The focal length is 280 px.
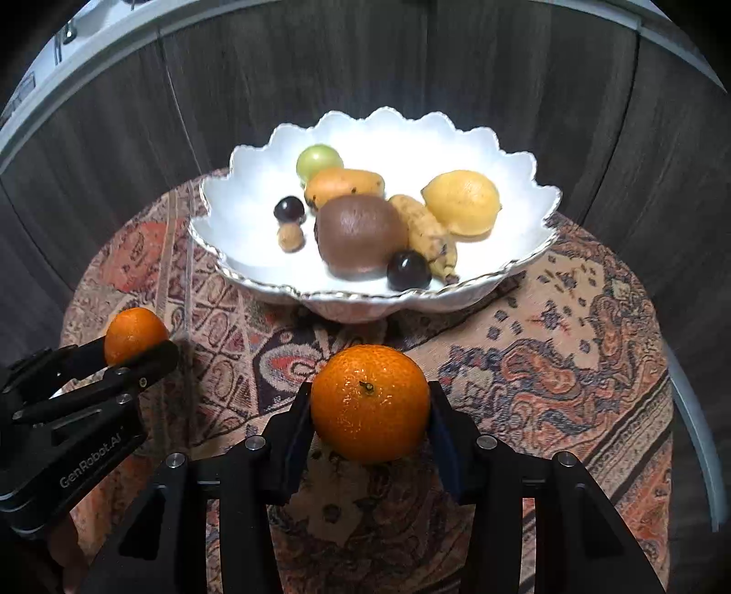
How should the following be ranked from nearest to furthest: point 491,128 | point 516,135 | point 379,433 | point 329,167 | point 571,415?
1. point 379,433
2. point 571,415
3. point 329,167
4. point 516,135
5. point 491,128

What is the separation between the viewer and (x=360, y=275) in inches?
7.41

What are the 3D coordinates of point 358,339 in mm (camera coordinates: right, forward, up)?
(-7, 179, -16)

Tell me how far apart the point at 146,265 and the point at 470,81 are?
51.8 centimetres

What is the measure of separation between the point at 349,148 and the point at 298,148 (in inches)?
2.26

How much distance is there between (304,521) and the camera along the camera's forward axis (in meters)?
0.115

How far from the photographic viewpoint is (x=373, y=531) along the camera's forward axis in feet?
0.368

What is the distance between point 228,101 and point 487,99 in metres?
0.399

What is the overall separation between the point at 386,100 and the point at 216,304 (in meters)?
0.474

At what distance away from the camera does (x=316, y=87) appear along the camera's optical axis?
0.351 m

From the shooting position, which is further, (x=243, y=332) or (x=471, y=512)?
(x=243, y=332)

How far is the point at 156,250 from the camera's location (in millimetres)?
245

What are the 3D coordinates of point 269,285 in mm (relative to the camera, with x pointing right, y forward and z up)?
(-49, 130, 14)

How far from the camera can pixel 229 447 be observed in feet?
0.455

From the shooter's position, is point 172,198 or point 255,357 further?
point 172,198

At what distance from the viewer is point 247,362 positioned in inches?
6.74

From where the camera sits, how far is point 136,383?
93 millimetres
